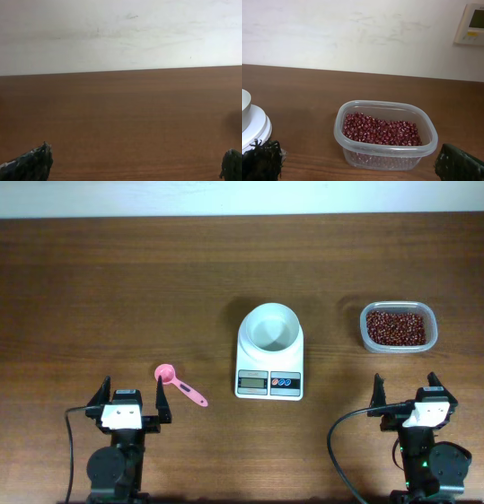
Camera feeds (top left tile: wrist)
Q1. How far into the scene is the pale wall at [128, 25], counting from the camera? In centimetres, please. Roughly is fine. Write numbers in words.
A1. fifty-six centimetres

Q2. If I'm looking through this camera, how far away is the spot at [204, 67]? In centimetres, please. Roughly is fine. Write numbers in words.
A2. fifty-eight centimetres

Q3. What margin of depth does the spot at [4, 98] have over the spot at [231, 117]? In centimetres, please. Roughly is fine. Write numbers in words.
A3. nineteen centimetres

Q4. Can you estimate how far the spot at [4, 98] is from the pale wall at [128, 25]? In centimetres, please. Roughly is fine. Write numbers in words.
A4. forty-one centimetres

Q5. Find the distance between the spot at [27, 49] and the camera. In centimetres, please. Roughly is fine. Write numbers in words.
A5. sixty-four centimetres

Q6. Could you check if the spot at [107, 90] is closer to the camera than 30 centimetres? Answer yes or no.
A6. no

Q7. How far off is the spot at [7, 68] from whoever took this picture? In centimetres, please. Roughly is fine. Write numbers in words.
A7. sixty-nine centimetres

